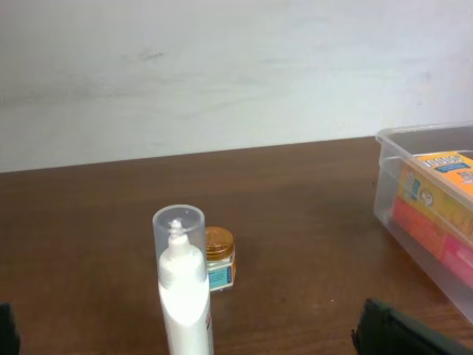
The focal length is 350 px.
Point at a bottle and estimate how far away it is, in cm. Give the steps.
Pixel: (179, 220)
Edge pixels: (161, 299), (209, 296)
Span in pixels = sqrt((209 - 161)^2 + (299 - 296)^2) = 48 px
Actual span ≈ 2.8 cm
Depth = focal length * actual span / span in pixels = 350 * 2.8 / 48 = 20.4 cm
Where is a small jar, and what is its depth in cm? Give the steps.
Pixel: (219, 237)
Edge pixels: (219, 228), (222, 289)
Span in pixels = sqrt((222 - 219)^2 + (289 - 228)^2) = 61 px
Actual span ≈ 5.9 cm
Depth = focal length * actual span / span in pixels = 350 * 5.9 / 61 = 33.9 cm
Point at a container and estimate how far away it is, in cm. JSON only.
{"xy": [457, 221], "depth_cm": 28.6}
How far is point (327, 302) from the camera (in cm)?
31.2
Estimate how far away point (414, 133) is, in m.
0.385
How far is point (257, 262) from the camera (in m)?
0.367
